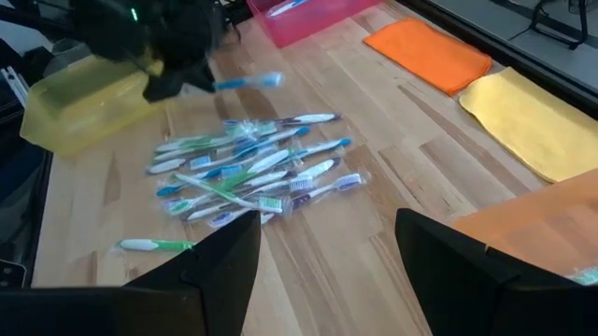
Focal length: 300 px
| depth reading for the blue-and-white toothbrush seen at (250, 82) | 54.6 centimetres |
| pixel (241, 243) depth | 8.1 centimetres |
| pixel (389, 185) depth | 36.5 centimetres |
